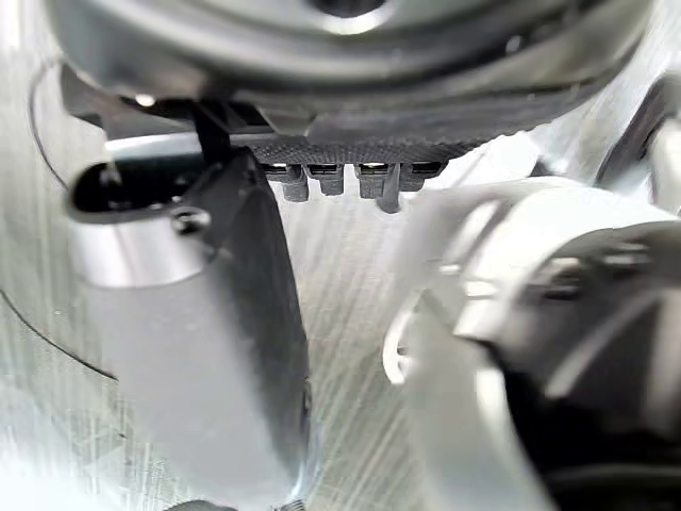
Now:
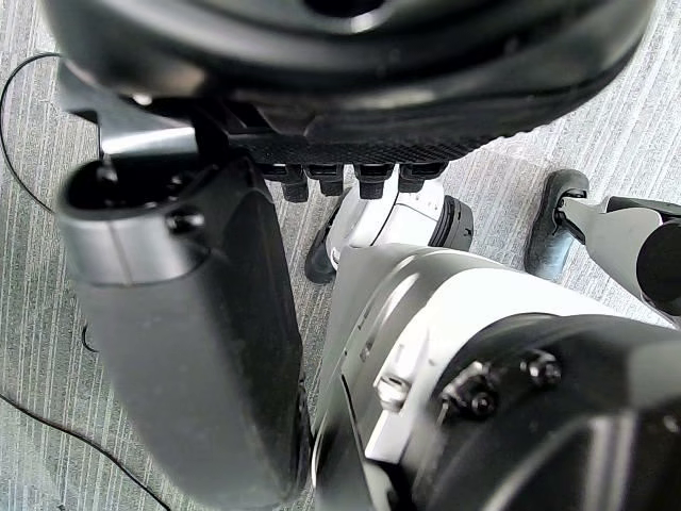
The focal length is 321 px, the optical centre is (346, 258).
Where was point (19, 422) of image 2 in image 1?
[82, 372]
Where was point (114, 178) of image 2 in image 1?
on the gripper
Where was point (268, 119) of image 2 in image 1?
on the gripper
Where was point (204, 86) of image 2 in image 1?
on the gripper
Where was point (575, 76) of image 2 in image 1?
on the gripper
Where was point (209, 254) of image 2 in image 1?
on the gripper
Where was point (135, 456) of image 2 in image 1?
hidden
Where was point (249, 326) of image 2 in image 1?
on the gripper
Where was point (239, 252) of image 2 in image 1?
on the gripper
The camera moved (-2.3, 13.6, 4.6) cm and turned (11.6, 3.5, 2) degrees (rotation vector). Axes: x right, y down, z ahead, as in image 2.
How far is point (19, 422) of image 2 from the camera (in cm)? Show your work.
Match in image 1: (82, 372)
Lens distortion: too large to triangulate
Depth by eye ~ 69.9 cm
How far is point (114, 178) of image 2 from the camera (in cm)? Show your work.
Match in image 1: it moves with the camera, so can't triangulate
Depth by eye ~ 5.0 cm
